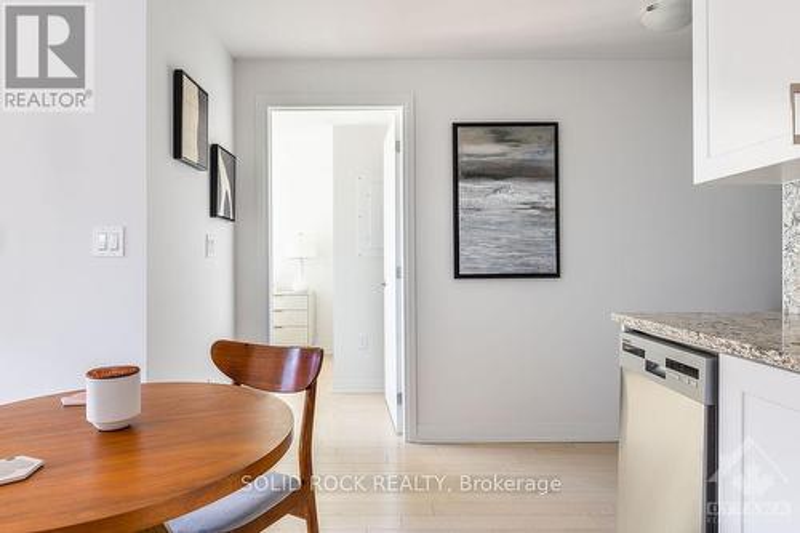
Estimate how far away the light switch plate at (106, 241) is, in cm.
182.7
